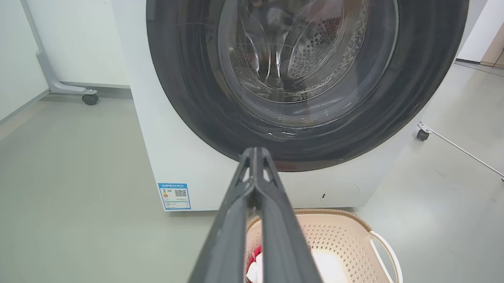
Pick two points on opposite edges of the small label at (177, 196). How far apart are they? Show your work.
Physical span ≈ 7.1 cm
Endpoints: (161, 196), (188, 196)
Span in the image = 188 − 161 = 27 px
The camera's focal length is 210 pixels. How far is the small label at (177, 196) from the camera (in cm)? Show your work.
Distance = focal length × physical span ÷ span in the image = 210 × 7.1 ÷ 27 = 55.2 cm
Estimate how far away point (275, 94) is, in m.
0.439
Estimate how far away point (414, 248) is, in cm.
62.7
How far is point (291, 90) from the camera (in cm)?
44.1
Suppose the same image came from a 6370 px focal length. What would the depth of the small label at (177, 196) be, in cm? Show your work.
Distance = focal length × physical span ÷ span in the image = 6370 × 7.1 ÷ 27 = 1675.1 cm
